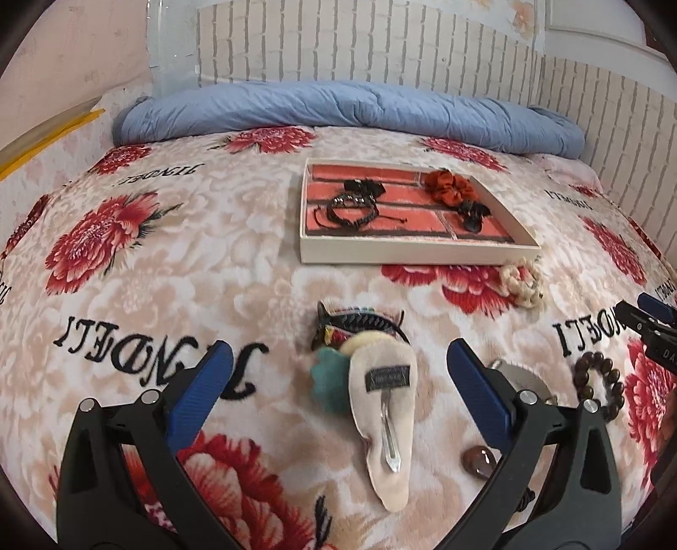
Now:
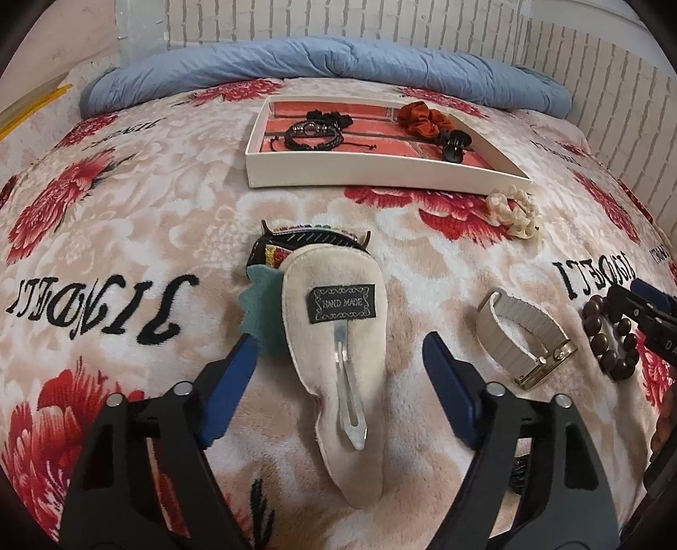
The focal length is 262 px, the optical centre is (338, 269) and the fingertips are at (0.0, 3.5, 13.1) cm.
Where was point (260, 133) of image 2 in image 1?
[304, 202]
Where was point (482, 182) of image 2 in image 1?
[497, 255]
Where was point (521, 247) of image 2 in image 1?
[525, 314]
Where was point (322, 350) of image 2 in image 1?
[373, 409]
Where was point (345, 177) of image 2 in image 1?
[383, 258]
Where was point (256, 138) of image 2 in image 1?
[303, 212]
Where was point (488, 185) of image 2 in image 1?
[502, 257]
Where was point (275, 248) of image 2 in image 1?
[333, 329]
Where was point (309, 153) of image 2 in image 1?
[354, 240]
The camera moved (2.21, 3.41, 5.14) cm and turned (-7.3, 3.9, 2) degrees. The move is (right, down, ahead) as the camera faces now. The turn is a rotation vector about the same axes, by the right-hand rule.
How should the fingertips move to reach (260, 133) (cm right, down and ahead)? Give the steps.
Match in image 1: (304, 202)
Lens distortion: too large to triangulate
Depth ≈ 27.6 cm
Right of the camera ≈ -9.3 cm
Down from the camera ≈ -16.4 cm
Offset = (right, down, depth) − fingertips = (-9.3, -16.4, 27.6) − (0.0, 3.5, 13.1) = (-9.3, -19.9, 14.5) cm
Between the fingers? no
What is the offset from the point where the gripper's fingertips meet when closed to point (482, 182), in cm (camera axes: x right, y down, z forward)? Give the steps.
Match in image 1: (497, 255)
Lens distortion: too large to triangulate
Depth ≈ 24.4 cm
Right of the camera ≈ 15.8 cm
Down from the camera ≈ -9.5 cm
Offset = (right, down, depth) − fingertips = (15.8, -9.5, 24.4) − (0.0, 3.5, 13.1) = (15.8, -13.0, 11.3) cm
Between the fingers? no
